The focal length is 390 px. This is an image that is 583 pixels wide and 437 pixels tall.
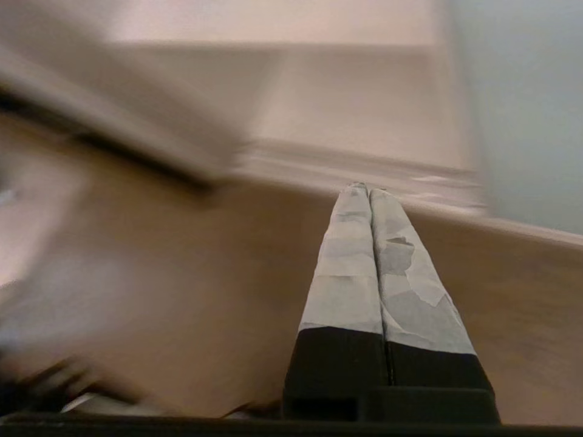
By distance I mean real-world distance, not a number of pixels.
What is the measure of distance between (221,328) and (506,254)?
30.94 inches

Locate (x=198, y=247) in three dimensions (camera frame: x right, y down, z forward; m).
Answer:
(-0.283, 0.092, 1.246)

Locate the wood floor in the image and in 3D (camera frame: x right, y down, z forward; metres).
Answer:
(577, 339), at (0.603, 0.256, 0.754)

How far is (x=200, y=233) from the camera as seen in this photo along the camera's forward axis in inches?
49.37

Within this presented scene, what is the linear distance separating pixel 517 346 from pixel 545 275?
0.169 m

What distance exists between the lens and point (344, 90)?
1.056 meters

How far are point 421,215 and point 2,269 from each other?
5.435ft

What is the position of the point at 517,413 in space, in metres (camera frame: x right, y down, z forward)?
(0.480, 0.415, 0.774)

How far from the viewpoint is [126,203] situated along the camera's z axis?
1.421m

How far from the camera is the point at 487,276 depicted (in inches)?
33.90

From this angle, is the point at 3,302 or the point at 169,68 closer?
the point at 169,68

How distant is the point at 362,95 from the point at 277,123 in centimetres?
25.4

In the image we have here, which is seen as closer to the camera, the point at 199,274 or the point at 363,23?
the point at 363,23

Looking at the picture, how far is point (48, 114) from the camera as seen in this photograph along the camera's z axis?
2.927 ft

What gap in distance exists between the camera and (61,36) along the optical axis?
29.01 inches

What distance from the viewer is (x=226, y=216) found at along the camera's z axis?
1227 mm

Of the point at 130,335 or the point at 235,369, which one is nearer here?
the point at 235,369

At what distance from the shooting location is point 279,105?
3.740ft
